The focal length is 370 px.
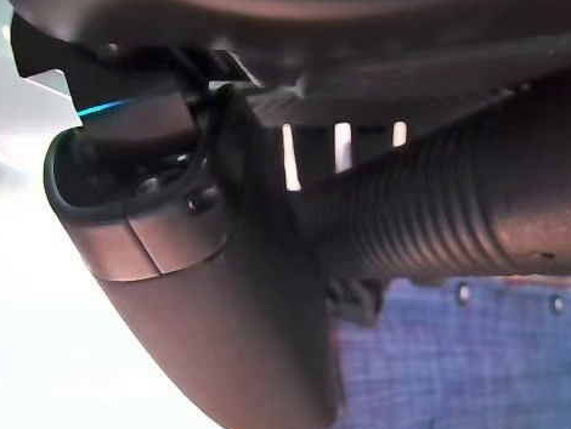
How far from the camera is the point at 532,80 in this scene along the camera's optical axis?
7.2 centimetres

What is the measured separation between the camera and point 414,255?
9.1 cm

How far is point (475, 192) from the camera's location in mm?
77

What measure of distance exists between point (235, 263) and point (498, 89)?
2.67 inches

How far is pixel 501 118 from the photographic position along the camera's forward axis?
0.076 meters

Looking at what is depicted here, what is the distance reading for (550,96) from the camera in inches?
2.74

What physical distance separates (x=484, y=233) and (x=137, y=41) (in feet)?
0.252

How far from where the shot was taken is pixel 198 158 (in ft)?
0.248

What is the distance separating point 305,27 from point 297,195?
0.197ft

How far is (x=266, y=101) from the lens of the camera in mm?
97

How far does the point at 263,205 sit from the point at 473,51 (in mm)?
51

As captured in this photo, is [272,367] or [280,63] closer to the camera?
[280,63]

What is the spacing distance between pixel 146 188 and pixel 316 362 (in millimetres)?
67

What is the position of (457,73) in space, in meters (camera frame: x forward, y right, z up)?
(0.066, 0.031, 0.026)

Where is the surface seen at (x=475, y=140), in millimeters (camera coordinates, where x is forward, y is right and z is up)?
(79, 42, 16)

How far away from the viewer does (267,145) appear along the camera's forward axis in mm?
93

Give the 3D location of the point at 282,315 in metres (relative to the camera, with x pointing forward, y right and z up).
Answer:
(0.092, -0.001, -0.026)

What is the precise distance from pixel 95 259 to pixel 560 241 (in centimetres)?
9.7

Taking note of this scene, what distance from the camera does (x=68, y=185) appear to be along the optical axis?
0.078 metres

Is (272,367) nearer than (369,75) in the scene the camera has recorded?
No
